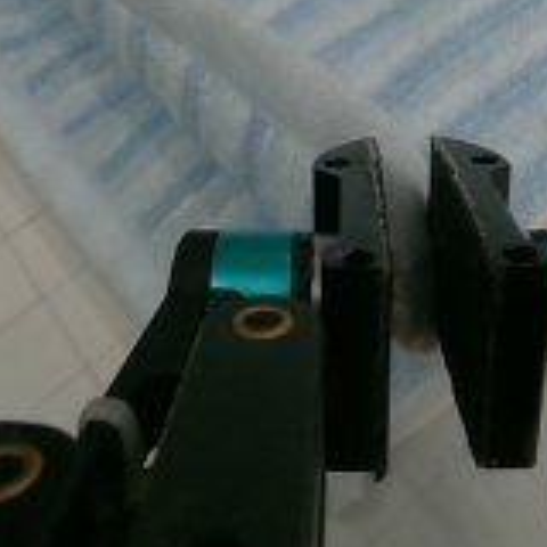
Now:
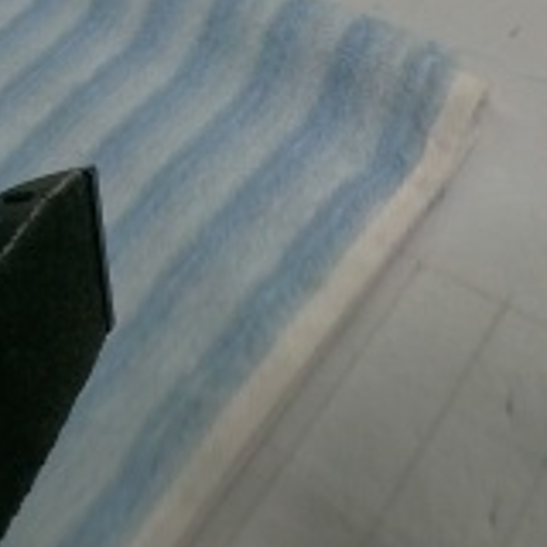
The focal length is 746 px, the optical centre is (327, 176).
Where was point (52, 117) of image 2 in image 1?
out of view
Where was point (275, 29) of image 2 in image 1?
out of view
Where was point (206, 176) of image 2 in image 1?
out of view
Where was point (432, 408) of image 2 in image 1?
out of view
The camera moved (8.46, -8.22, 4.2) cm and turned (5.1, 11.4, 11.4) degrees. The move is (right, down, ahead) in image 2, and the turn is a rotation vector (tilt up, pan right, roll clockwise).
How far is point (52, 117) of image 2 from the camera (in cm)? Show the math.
Match in image 1: out of view, so can't triangulate
Depth by eye ~ 19.0 cm
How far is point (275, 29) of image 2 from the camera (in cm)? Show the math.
Match in image 1: out of view, so can't triangulate
Depth by eye ~ 19.9 cm
